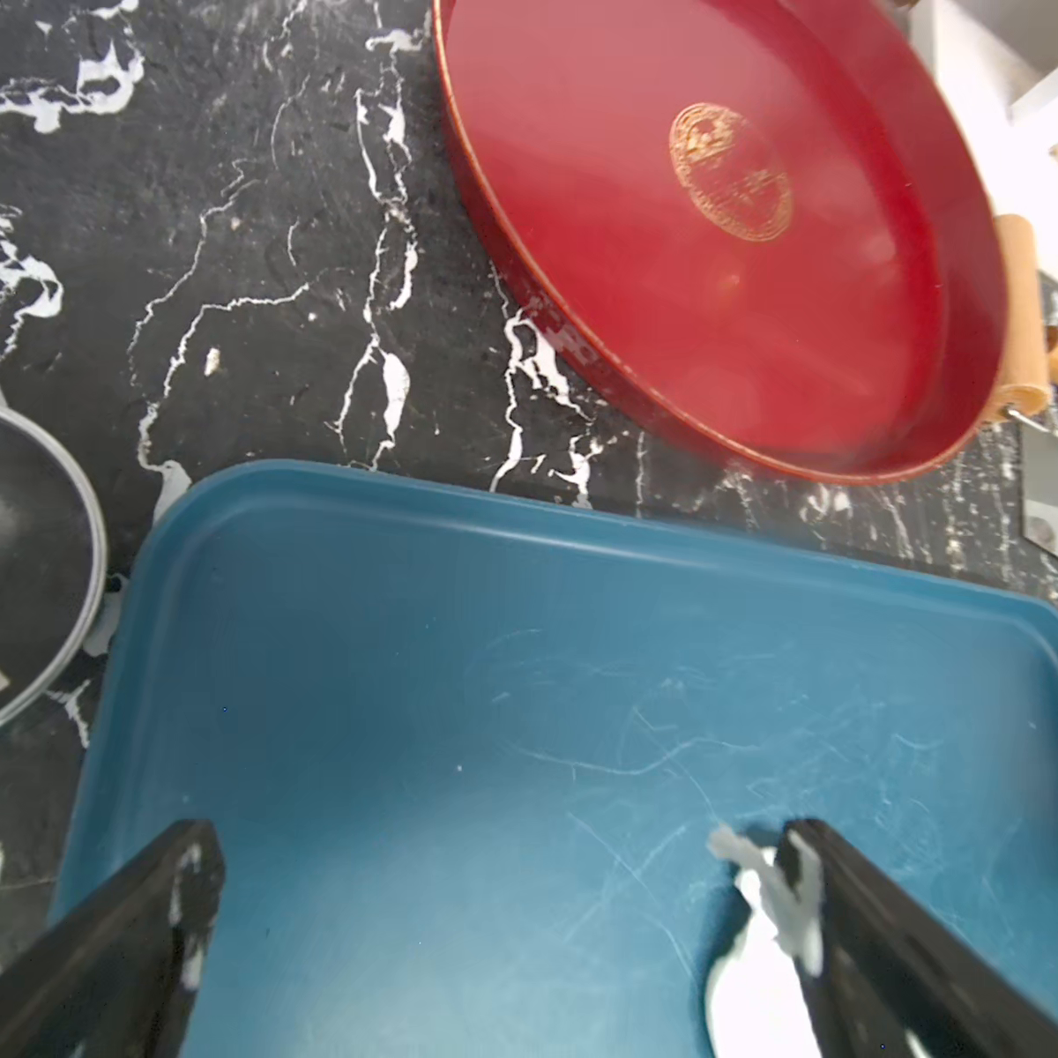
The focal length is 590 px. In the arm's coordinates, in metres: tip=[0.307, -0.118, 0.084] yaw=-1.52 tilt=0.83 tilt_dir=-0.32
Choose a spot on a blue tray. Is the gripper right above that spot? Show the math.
Blue tray: at (464, 699)
Going straight down, the gripper lands at: (403, 791)
Offset right in the image ~ 0.016 m
Offset up in the image ~ 0.023 m
Image right, in the arm's axes = (cos(yaw), sin(yaw)) = (cos(-1.52), sin(-1.52)) = (0.051, -0.999)
Image up, in the arm's axes = (-sin(yaw), cos(yaw)) = (0.999, 0.051)
Move = offset right * image right + offset up * image up = 0.016 * (0.051, -0.999) + 0.023 * (0.999, 0.051) = (0.024, -0.015) m
Goal = tip + move = (0.307, -0.118) + (0.024, -0.015) = (0.331, -0.133) m
Length of the move = sqrt(0.024**2 + (-0.015)**2) = 0.028 m
Lined up (within 0.02 m)? 0.028 >= 0.02, so no
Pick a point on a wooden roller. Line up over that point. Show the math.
Wooden roller: at (1023, 380)
Going straight down, the gripper lands at: (403, 791)
Offset right in the image ~ 0.280 m
Offset up in the image ~ 0.158 m
Image right, in the arm's axes = (cos(yaw), sin(yaw)) = (cos(-1.52), sin(-1.52)) = (0.051, -0.999)
Image up, in the arm's axes = (-sin(yaw), cos(yaw)) = (0.999, 0.051)
Move = offset right * image right + offset up * image up = 0.280 * (0.051, -0.999) + 0.158 * (0.999, 0.051) = (0.172, -0.272) m
Goal = tip + move = (0.307, -0.118) + (0.172, -0.272) = (0.479, -0.390) m
Length of the move = sqrt(0.172**2 + (-0.272)**2) = 0.322 m
Lined up before moving (within 0.02 m)? 0.322 >= 0.02, so no
